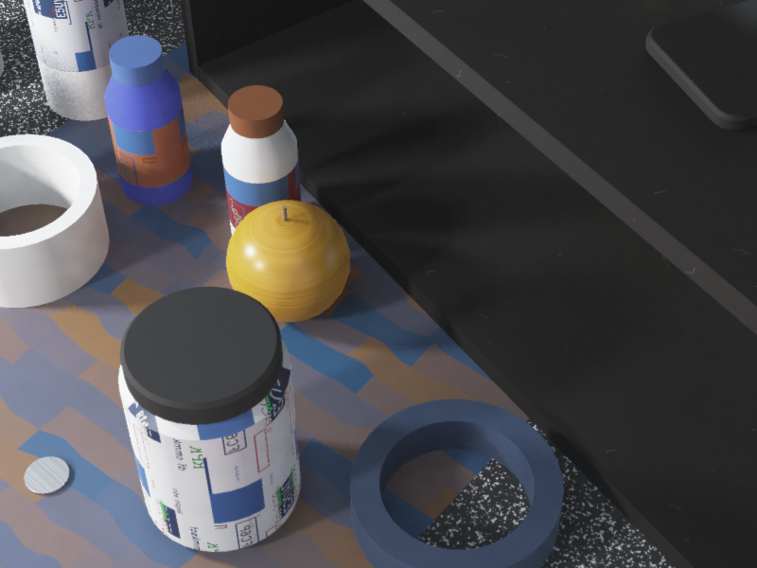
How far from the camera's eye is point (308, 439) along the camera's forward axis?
2.411 feet

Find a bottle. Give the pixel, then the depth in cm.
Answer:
(258,152), 77.1 cm

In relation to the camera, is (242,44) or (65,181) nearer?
(65,181)

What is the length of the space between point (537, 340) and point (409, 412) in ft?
0.301

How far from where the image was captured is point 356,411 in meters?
0.747

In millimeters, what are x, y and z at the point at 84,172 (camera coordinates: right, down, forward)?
(-169, -64, 806)

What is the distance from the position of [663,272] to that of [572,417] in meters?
0.120

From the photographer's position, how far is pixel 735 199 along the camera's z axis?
1.892 feet

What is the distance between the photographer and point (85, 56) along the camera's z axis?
34.41 inches

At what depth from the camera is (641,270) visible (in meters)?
0.797

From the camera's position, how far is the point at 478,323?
771mm

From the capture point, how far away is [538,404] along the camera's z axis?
0.732 metres

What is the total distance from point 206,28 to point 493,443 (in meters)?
0.359

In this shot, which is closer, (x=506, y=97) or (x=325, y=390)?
(x=506, y=97)

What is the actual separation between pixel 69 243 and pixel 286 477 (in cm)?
20.5

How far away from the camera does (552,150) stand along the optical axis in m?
0.610

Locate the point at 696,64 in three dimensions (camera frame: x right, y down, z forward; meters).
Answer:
(0.142, -0.097, 0.624)

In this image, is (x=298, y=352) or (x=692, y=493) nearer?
(x=692, y=493)
